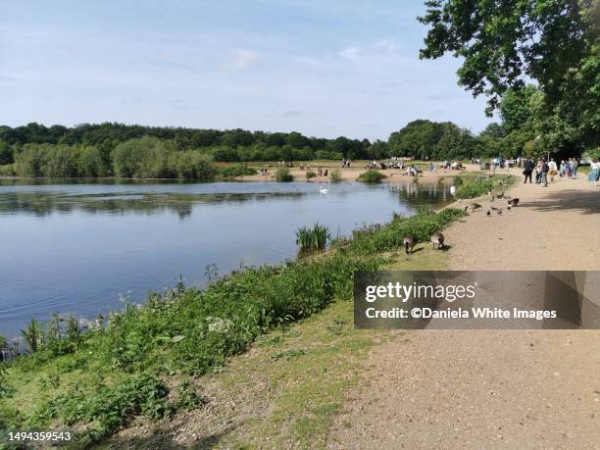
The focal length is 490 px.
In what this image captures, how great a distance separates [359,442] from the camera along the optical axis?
15.2 feet

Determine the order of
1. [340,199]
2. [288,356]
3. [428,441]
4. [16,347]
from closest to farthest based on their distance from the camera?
1. [428,441]
2. [288,356]
3. [16,347]
4. [340,199]

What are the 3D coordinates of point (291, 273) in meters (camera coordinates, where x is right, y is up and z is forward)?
(-0.20, -1.17, 11.91)

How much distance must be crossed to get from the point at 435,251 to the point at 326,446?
9034 millimetres

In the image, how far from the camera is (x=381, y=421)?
16.4 feet

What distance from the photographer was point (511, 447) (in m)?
4.44

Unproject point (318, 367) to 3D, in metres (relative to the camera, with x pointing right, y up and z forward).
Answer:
(0.24, -1.89, 6.48)

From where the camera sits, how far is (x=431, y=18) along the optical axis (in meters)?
18.4

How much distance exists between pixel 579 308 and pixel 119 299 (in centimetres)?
1119

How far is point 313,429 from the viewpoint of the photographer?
4906 millimetres

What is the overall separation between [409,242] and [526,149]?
177 feet

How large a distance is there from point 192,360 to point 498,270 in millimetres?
6639

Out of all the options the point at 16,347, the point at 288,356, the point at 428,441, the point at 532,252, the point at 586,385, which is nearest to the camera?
the point at 428,441

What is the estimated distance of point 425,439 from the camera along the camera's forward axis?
4.61 meters

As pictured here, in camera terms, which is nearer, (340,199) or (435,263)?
(435,263)

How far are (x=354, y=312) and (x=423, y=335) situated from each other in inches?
65.8

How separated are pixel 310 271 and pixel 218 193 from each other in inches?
1814

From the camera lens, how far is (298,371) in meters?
6.45

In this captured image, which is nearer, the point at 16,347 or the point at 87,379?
the point at 87,379

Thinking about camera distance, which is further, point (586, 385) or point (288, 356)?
point (288, 356)

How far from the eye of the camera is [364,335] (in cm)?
755

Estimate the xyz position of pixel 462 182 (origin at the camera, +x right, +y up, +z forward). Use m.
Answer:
(15.04, 3.91, 45.19)

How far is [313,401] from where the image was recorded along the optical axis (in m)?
5.52
